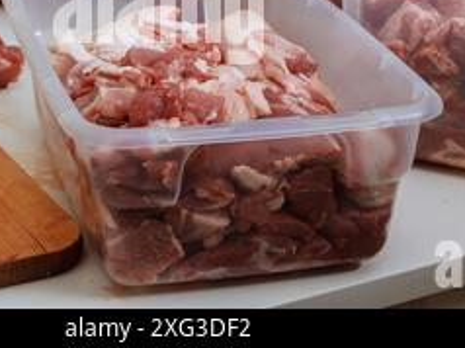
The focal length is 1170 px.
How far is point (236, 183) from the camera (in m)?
0.96
